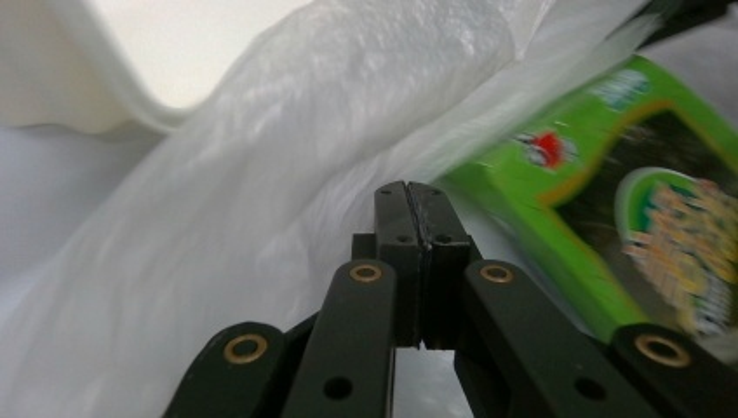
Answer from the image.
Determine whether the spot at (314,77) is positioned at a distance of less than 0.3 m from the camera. yes
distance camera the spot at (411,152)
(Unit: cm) roughly 13.6 cm
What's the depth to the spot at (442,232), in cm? roughly 8.3 cm
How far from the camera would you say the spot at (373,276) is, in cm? roughly 7.2 cm
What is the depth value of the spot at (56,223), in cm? roughly 10.4 cm
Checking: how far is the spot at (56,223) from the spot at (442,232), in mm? roughly 105 mm
